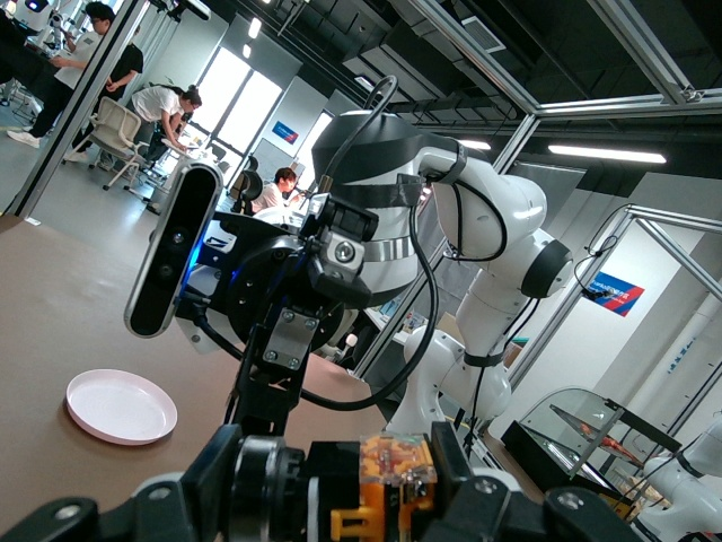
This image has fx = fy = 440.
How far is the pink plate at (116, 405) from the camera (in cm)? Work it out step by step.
Actual size ≈ 18.5 cm
Edge pixels: (66, 394), (176, 421)
Apparent size = sqrt((176 - 66)^2 + (421 - 394)^2) = 113 px
Distance from the camera = focal length * actual size / apparent size = 440 * 18.5 / 113 = 72.0 cm
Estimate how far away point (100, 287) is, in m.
1.138
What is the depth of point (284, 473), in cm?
13.5
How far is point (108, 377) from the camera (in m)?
0.801
